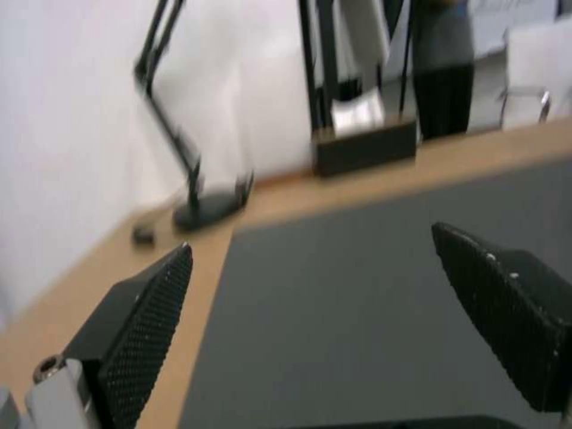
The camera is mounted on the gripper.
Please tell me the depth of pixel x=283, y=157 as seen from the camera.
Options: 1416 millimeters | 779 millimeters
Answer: 779 millimeters
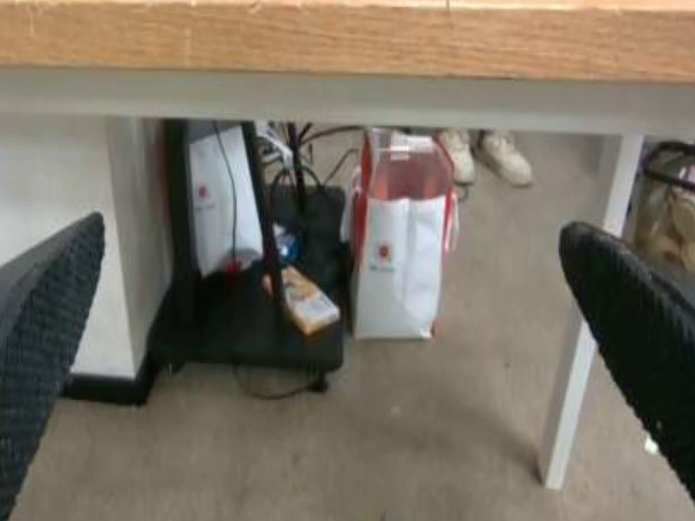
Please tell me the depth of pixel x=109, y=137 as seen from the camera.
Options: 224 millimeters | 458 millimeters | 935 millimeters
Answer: 935 millimeters
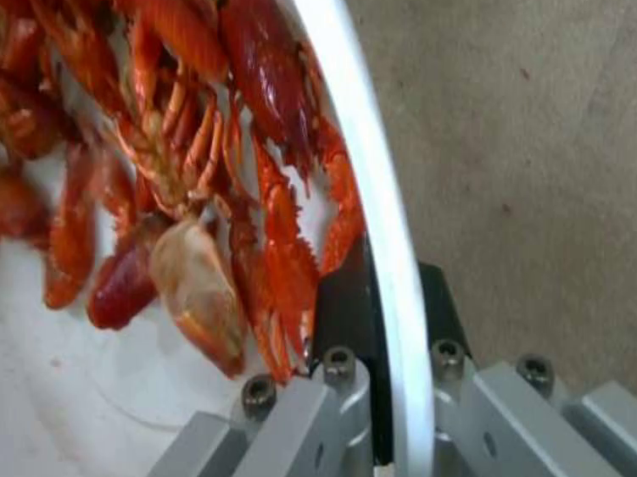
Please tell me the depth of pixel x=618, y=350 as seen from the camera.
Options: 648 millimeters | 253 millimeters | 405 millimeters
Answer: 648 millimeters
